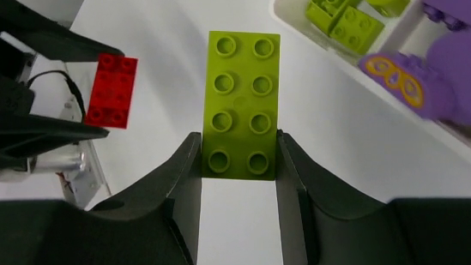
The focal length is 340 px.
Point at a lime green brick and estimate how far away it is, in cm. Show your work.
Location: (241, 103)
Endpoints: (237, 178), (244, 33)
Size in pixels = √((244 - 237)² + (178 - 33)²) = 145 px
Actual size ≈ 6.2 cm
Depth = focal length · actual size / size in pixels = 340 · 6.2 / 145 = 14.5 cm
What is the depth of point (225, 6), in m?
0.418
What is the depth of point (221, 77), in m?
0.147
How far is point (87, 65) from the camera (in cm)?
63.6
